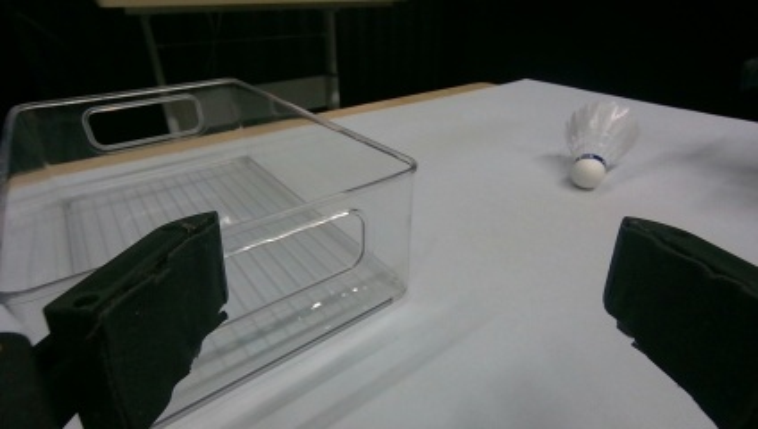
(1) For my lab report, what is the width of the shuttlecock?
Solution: About 55 mm.
